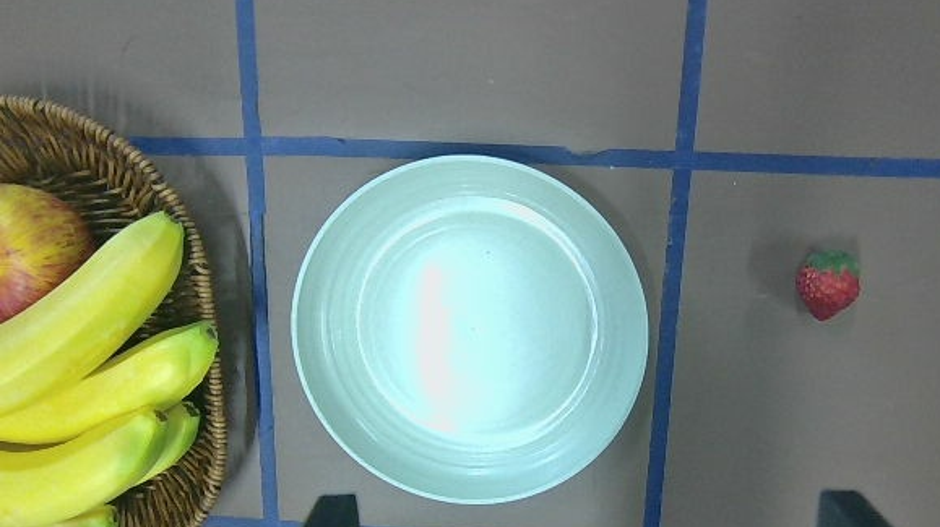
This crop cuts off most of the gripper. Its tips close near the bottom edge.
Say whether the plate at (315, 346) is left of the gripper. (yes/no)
Yes
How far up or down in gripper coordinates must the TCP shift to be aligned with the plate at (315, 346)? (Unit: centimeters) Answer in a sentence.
The gripper's vertical error to the plate at (315, 346), expressed in its own frame, is 2.9 cm down.
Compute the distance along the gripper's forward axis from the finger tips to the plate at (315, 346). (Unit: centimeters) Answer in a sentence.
In the gripper's forward direction, the gap from the tips to the plate at (315, 346) measures 26.5 cm.
